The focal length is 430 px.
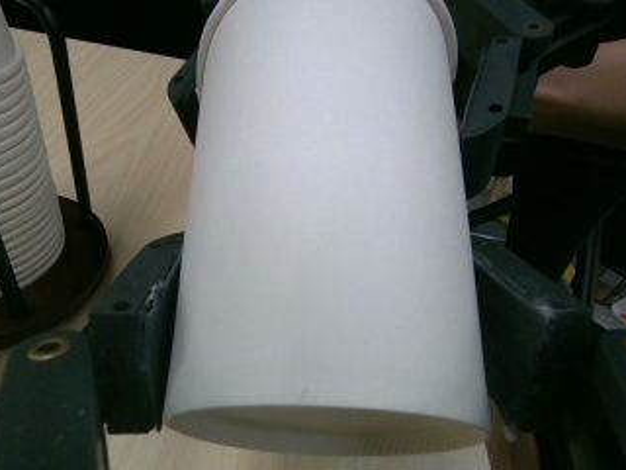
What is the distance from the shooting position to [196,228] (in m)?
0.07

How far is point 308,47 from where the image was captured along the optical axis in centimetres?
7.4

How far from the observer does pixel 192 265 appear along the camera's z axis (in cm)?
7.1

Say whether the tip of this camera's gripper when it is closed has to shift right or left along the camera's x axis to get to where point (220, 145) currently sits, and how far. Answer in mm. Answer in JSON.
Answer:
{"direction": "left", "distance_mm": 17}

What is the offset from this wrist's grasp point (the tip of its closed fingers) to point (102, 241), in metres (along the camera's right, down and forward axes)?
(-0.116, -0.004, 0.111)

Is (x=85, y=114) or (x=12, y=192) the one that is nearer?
(x=12, y=192)

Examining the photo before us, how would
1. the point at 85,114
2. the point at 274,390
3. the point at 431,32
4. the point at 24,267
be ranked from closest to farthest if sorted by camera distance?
the point at 274,390
the point at 431,32
the point at 24,267
the point at 85,114

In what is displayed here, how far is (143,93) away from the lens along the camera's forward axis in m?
0.39

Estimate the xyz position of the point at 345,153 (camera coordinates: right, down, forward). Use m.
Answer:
(0.005, -0.013, 0.068)

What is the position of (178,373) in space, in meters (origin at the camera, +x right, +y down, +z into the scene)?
(-0.021, 0.022, 0.066)

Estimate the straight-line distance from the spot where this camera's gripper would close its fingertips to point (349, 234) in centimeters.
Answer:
5.1

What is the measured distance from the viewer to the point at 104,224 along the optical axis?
0.25 metres

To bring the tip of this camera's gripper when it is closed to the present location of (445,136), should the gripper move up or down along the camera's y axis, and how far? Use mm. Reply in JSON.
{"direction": "up", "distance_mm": 26}

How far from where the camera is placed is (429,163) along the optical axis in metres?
0.07

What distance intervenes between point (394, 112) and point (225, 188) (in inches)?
1.23

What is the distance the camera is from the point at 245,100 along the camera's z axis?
0.246 feet

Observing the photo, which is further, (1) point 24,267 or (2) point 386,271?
(1) point 24,267

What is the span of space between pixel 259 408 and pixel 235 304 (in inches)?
0.59

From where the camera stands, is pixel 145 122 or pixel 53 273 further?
pixel 145 122

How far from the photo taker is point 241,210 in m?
0.07

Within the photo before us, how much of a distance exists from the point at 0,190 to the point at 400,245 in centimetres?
16.9

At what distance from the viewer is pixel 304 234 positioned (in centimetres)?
6.3

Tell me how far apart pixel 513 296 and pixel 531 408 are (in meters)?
0.02

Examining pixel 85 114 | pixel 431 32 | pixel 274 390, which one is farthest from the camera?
pixel 85 114

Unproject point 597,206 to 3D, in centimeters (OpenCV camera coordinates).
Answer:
(25.6, -2.6, 40.3)

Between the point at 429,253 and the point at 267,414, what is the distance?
35 millimetres
